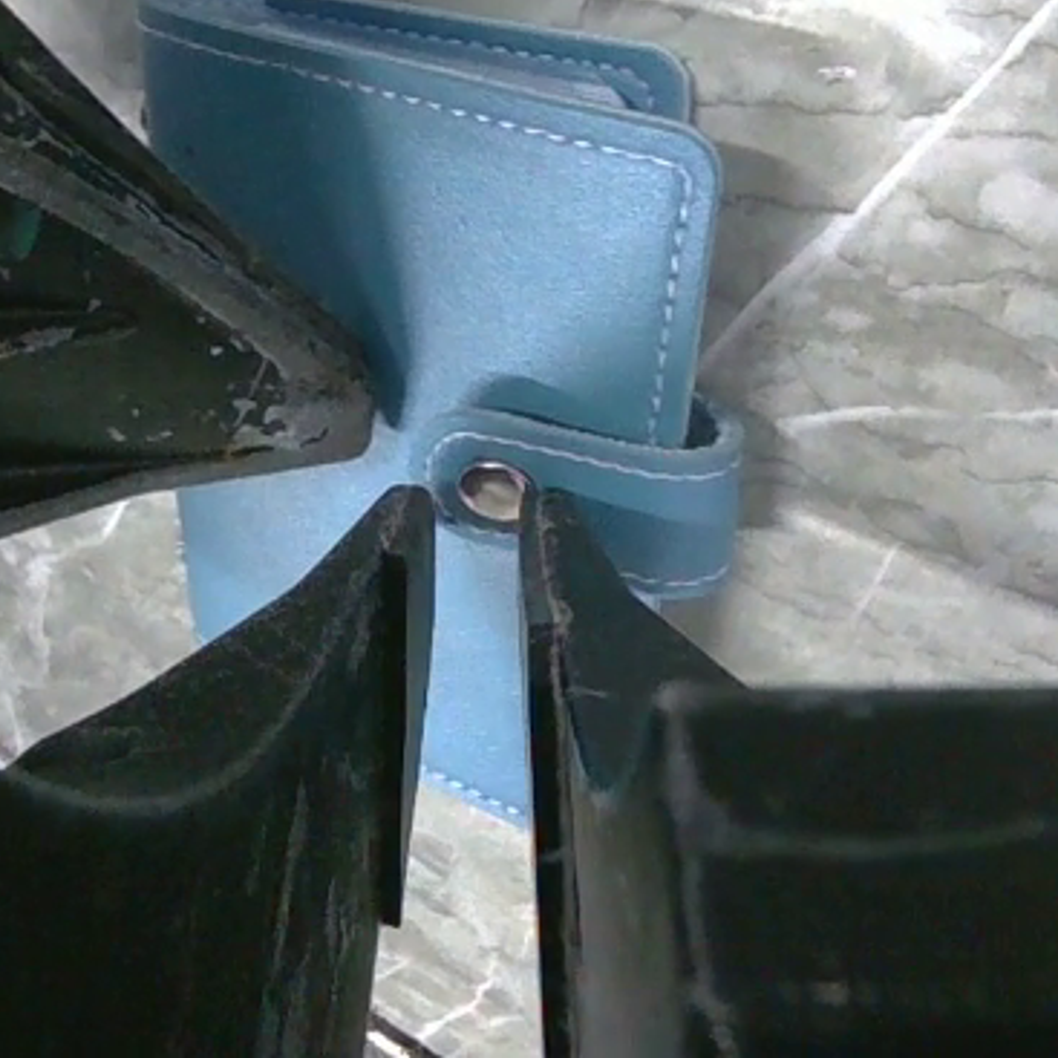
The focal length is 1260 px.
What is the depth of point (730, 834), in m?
0.03
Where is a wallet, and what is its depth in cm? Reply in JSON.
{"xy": [454, 162], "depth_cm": 13.8}
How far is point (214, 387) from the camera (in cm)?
14.2
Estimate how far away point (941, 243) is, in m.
0.13
